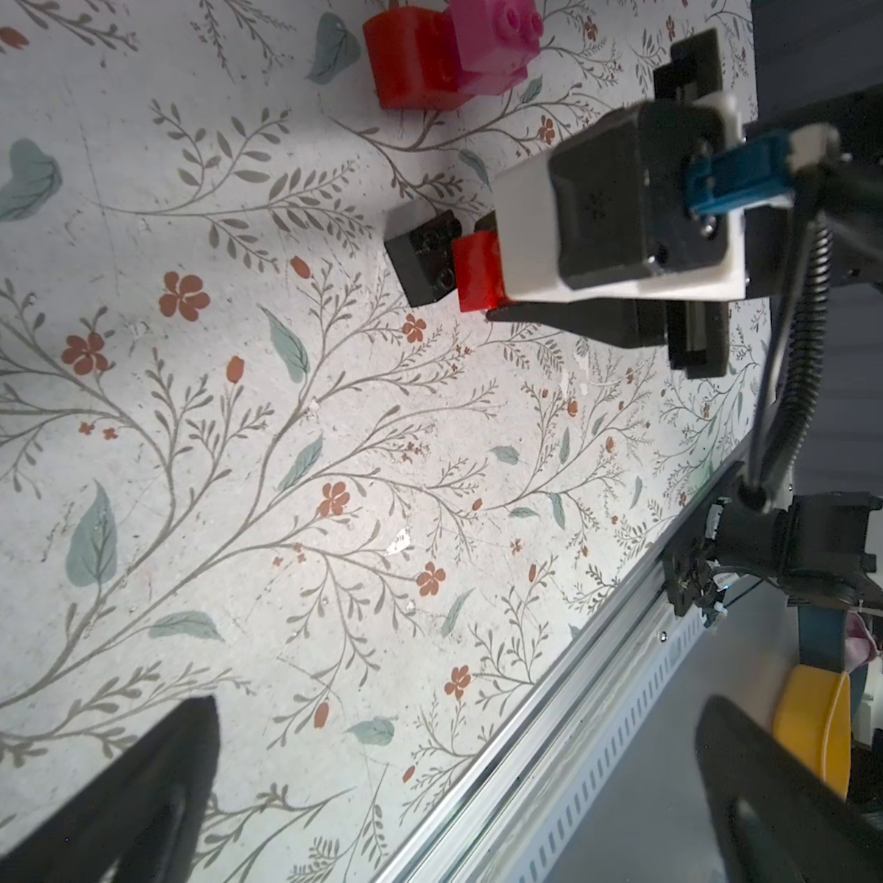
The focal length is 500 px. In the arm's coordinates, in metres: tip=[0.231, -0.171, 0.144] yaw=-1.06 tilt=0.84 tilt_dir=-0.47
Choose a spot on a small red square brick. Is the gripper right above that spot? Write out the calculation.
Small red square brick: pixel (477, 271)
Going straight down, the gripper lands at: (221, 569)
Error right in the picture: about 0.104 m
Error up in the picture: about 0.118 m
Picture right, in the arm's axes = (cos(yaw), sin(yaw)) = (cos(-1.06), sin(-1.06)) = (0.489, -0.872)
Picture up, in the arm's axes = (-sin(yaw), cos(yaw)) = (0.872, 0.489)
Move = error right * picture right + error up * picture up = 0.104 * (0.489, -0.872) + 0.118 * (0.872, 0.489) = (0.154, -0.033) m
Goal = tip + move = (0.231, -0.171) + (0.154, -0.033) = (0.385, -0.204) m
Distance to move = sqrt(0.154^2 + (-0.033)^2) = 0.157 m
Lined up (within 0.02 m)? 0.157 >= 0.02, so no
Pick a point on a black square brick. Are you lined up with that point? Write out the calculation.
Black square brick: pixel (423, 255)
Going straight down, the gripper lands at: (221, 569)
Error right in the picture: about 0.087 m
Error up in the picture: about 0.126 m
Picture right, in the arm's axes = (cos(yaw), sin(yaw)) = (cos(-1.06), sin(-1.06)) = (0.489, -0.872)
Picture up, in the arm's axes = (-sin(yaw), cos(yaw)) = (0.872, 0.489)
Move = error right * picture right + error up * picture up = 0.087 * (0.489, -0.872) + 0.126 * (0.872, 0.489) = (0.152, -0.014) m
Goal = tip + move = (0.231, -0.171) + (0.152, -0.014) = (0.383, -0.185) m
Distance to move = sqrt(0.152^2 + (-0.014)^2) = 0.153 m
Lined up (within 0.02 m)? 0.153 >= 0.02, so no
